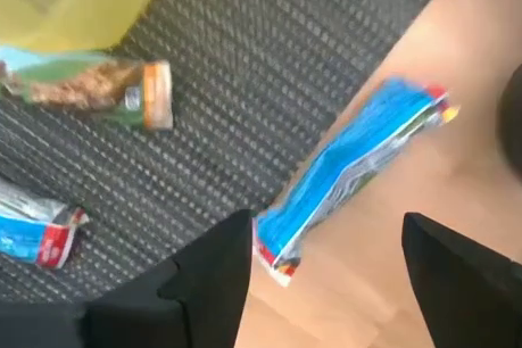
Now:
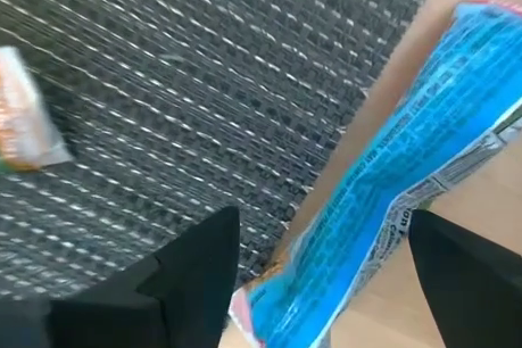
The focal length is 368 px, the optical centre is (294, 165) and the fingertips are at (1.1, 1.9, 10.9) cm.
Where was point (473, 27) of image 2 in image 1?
[391, 88]
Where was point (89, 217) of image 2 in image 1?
[171, 163]
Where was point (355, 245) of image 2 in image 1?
[318, 189]
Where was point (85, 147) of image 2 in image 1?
[180, 122]
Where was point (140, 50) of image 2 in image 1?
[222, 77]
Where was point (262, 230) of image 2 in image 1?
[270, 186]
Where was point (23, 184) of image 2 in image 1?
[140, 137]
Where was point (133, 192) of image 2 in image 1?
[200, 153]
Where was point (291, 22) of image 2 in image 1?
[304, 75]
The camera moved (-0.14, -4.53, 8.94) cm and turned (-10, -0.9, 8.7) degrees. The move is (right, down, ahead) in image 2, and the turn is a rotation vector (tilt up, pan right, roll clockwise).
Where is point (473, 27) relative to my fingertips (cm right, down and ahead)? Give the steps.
In image 1: (391, 88)
Lens distortion: small
Corrected for the turn = (391, 88) rotated by (10, 0.9, -8.7) degrees = (384, 2)
Disparity in x = 384 - 473 = -89 px
Pixels from centre = 384 - 294 = 90 px
Depth = (focal length × move right - pixels from centre × move ahead) / disparity = (368 × (-0.14) - 90 × 8.94) / (-89) = (-51.52 - 804.6) / (-89) = -856.12 / (-89) = 9.6 cm
Right of the camera = (x - centre x) × depth / focal length = (473 - 294) × 9.6 / 368 = 4.7 cm
Down from the camera = (y - centre y) × depth / focal length = (27 - 165) × 9.6 / 368 = -3.6 cm
Offset = (right, down, depth) - fingertips = (4.7, -3.6, 9.6) - (1.1, 1.9, 10.9) = (3.6, -5.5, -1.3) cm
Would the fingertips close on that exact spot? no
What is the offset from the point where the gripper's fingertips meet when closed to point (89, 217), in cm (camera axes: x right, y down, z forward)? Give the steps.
In image 1: (171, 163)
Lens distortion: small
Corrected for the turn = (171, 163) rotated by (10, 0.9, -8.7) degrees = (172, 117)
Disparity in y = 117 - 217 = -100 px
Pixels from centre = 117 - 165 = -48 px
Depth = (focal length × move down - pixels from centre × move ahead) / disparity = (368 × (-4.53) - (-48) × 8.94) / (-100) = (-1667.04 - (-429.12)) / (-100) = -1237.92 / (-100) = 12.4 cm
Right of the camera = (x - centre x) × depth / focal length = (89 - 294) × 12.4 / 368 = -6.9 cm
Down from the camera = (y - centre y) × depth / focal length = (217 - 165) × 12.4 / 368 = 1.8 cm
Offset = (right, down, depth) - fingertips = (-6.9, 1.8, 12.4) - (1.1, 1.9, 10.9) = (-8.0, -0.1, 1.5) cm
Would the fingertips close on that exact spot? no
